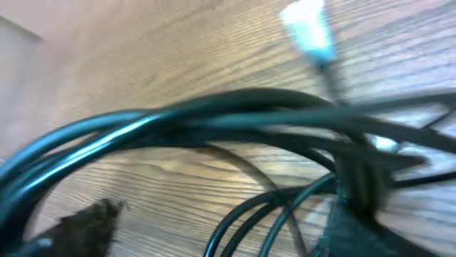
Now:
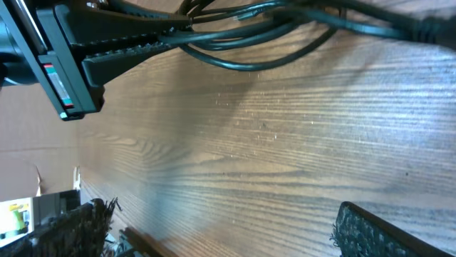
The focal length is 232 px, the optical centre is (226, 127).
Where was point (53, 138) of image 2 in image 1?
out of view
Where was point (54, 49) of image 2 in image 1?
out of view
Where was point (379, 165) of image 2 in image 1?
out of view
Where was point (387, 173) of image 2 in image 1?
out of view
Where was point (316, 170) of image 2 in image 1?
out of view
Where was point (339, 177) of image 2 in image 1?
out of view
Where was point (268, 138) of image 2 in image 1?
out of view
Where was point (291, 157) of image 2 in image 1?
out of view
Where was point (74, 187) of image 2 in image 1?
out of view
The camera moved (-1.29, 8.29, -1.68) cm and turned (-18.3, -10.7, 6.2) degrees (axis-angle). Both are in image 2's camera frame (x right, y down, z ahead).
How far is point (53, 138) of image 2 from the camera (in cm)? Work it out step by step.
In image 1: out of view, so can't triangulate
Depth by eye ≈ 76.1 cm
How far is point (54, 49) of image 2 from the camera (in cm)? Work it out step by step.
In image 1: out of view, so can't triangulate
Depth by eye ≈ 13.7 cm
